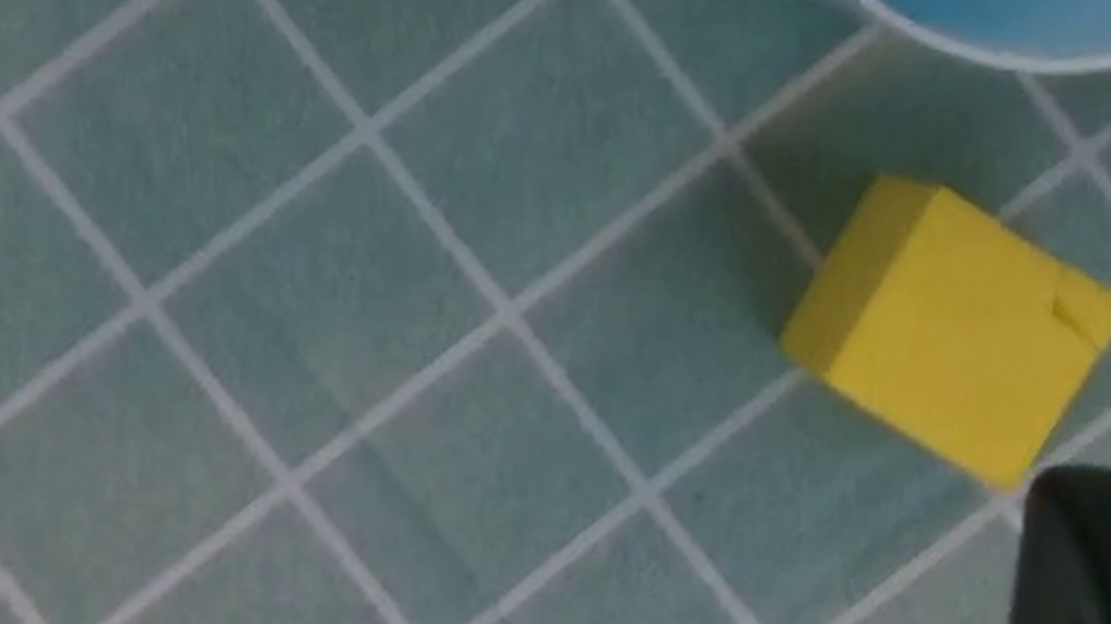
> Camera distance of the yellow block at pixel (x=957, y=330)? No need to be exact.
27 cm
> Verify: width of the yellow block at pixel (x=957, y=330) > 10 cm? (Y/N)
N
